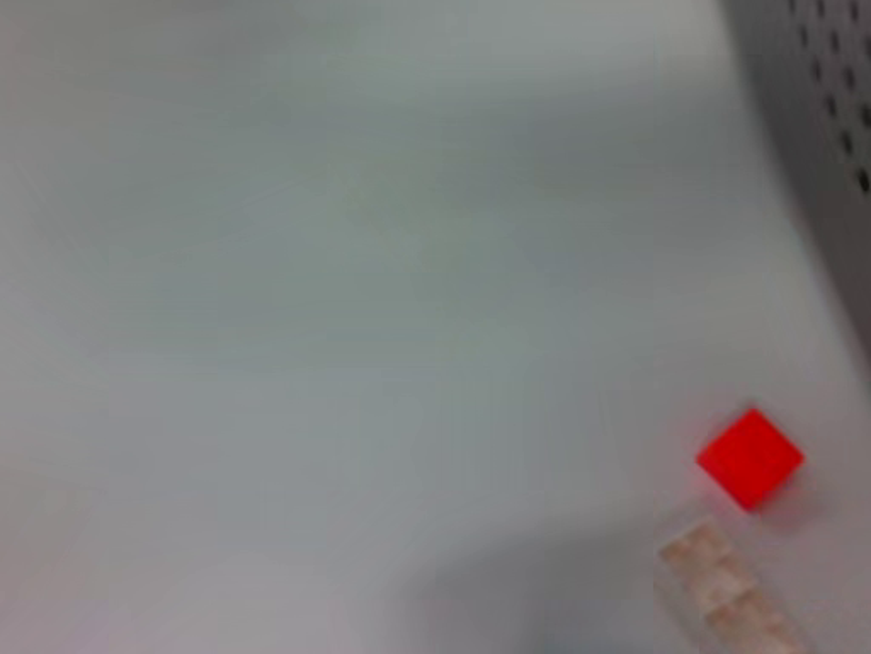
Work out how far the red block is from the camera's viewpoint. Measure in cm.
23.2 centimetres
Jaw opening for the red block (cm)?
1.9 centimetres
